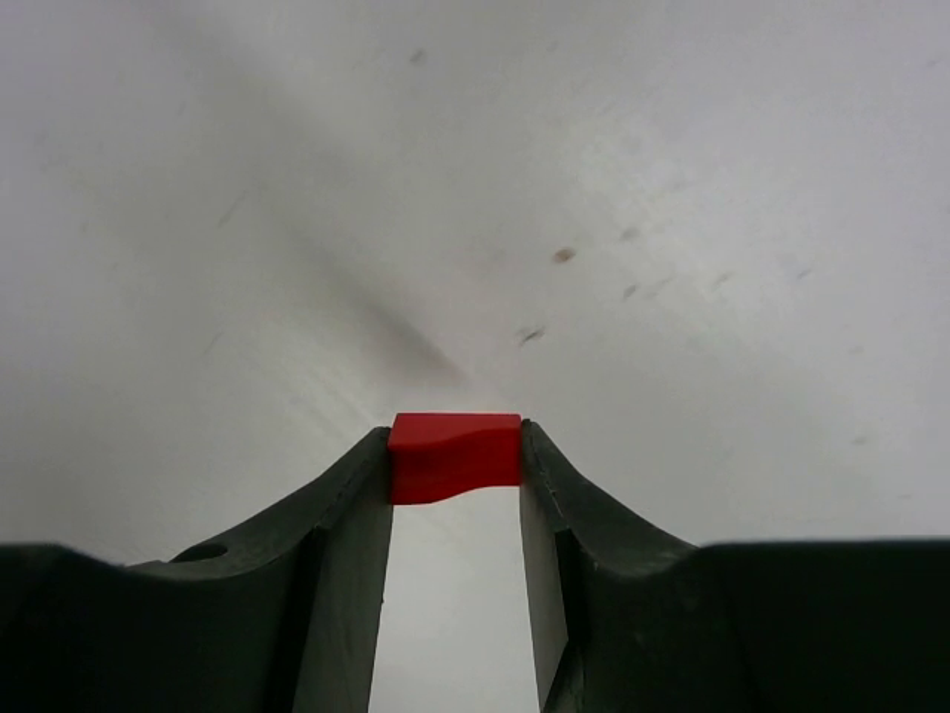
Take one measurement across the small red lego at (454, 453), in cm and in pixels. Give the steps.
Actual size ~ 1.9 cm
Edges: (454, 413), (454, 495)
Apparent size = 495 - 413 = 82 px
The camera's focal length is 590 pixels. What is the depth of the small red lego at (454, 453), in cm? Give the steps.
Distance from the camera = focal length * actual size / apparent size = 590 * 1.9 / 82 = 13.7 cm
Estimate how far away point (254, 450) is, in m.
0.196
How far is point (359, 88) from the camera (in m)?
0.166
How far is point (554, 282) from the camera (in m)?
0.186
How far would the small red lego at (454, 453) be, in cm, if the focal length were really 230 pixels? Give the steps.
Distance from the camera = focal length * actual size / apparent size = 230 * 1.9 / 82 = 5.3 cm
